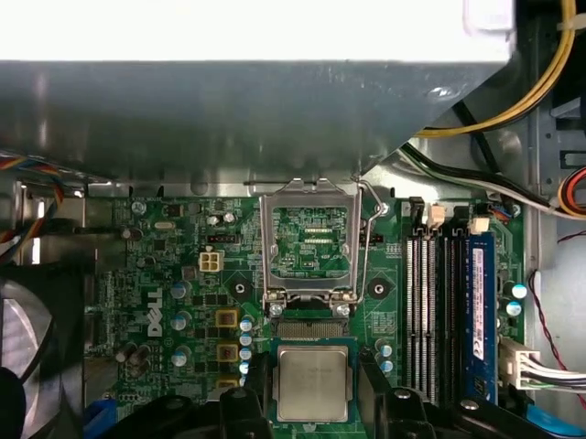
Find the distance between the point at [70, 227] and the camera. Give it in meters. The depth is 0.168 meters.
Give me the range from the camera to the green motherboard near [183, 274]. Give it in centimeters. Roughly 19.6 centimeters from the viewpoint.
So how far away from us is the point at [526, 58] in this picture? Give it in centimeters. The depth is 21.0 centimeters.
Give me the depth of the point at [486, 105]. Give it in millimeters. It's roughly 210 millimeters from the lens.
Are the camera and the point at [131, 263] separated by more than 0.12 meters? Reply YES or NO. YES
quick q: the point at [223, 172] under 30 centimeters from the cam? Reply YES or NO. YES
